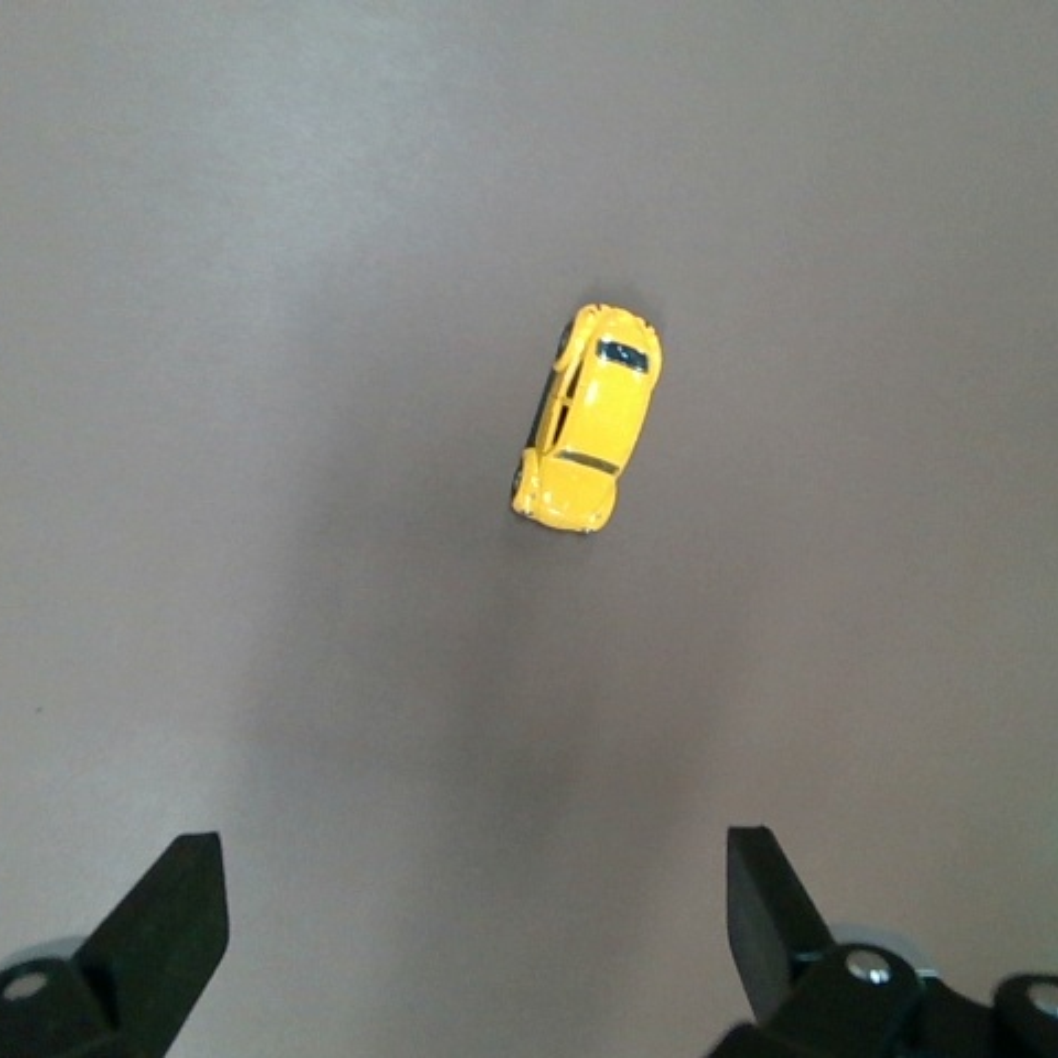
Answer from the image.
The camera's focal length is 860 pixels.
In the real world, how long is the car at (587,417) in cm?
10.8
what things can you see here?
there's a small yellow toy car and the two black jaws of a gripper.
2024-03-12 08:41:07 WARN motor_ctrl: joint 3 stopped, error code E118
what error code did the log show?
E118
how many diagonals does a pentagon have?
a pentagon has five diagonals.
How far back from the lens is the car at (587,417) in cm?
38.4
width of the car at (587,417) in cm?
4.6
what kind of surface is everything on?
a plain, smooth grey surface
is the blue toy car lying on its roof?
it's yellow, and it's not on its roof
